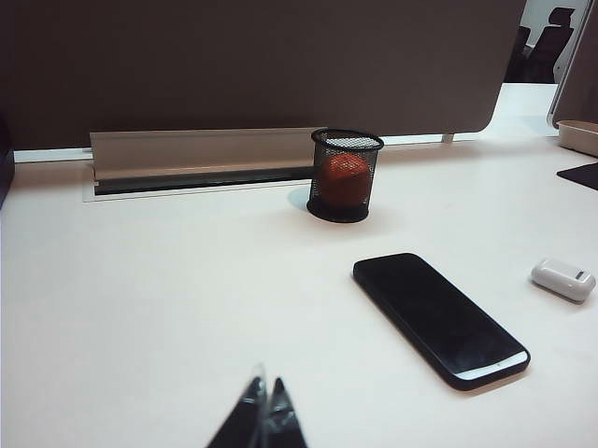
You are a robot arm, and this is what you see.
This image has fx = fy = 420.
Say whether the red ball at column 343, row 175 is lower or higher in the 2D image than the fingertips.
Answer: The red ball at column 343, row 175 is higher in the 2D image.
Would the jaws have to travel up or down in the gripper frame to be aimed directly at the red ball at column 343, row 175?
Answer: The gripper should go down.
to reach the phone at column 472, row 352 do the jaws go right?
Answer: Yes.
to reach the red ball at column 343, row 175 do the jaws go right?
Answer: Yes.
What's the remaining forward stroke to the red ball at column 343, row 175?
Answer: Looks like 41.8 cm.
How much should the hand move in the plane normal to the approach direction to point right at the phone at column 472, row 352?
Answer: Shift 13.5 cm to the right and 16.7 cm down.
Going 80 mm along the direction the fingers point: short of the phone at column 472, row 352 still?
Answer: Yes.
